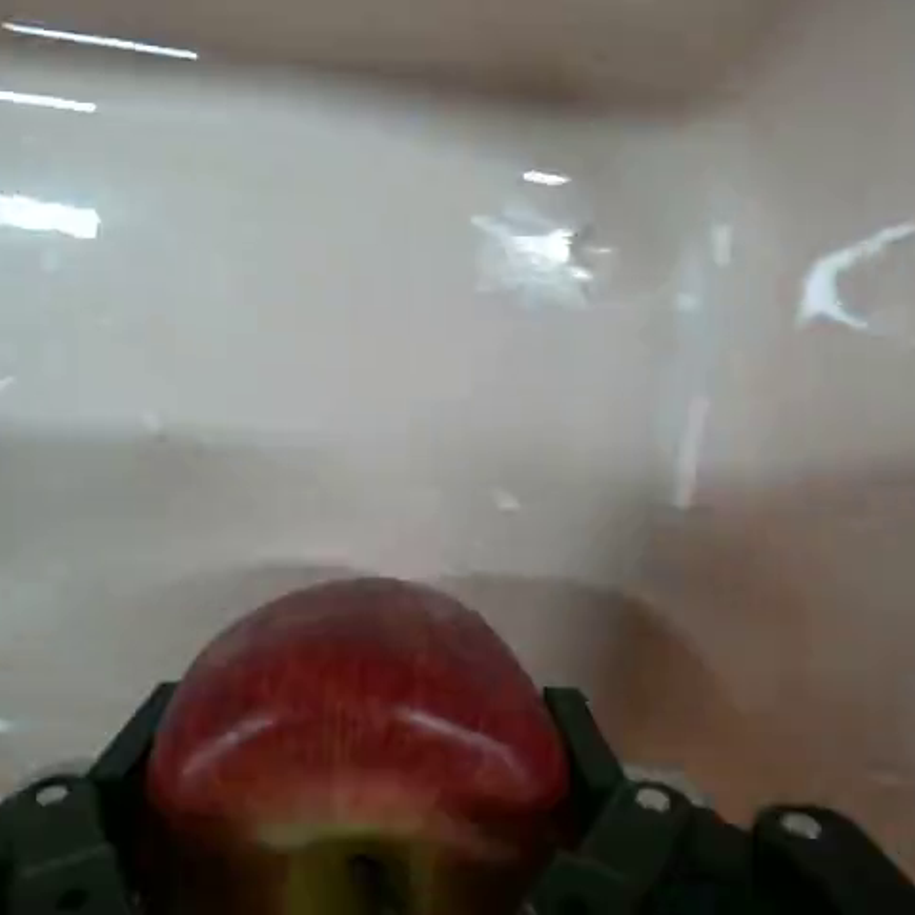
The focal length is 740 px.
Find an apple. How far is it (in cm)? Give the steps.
Position in the image: (361, 748)
Endpoints: (155, 746), (561, 746)
Size in the image = 561 - 155 = 406 px
Real size ≈ 6.1 cm
Depth = focal length * real size / size in the image = 740 * 6.1 / 406 = 11.1 cm
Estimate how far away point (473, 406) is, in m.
0.192
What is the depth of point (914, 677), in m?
0.174
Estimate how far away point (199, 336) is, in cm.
18.5
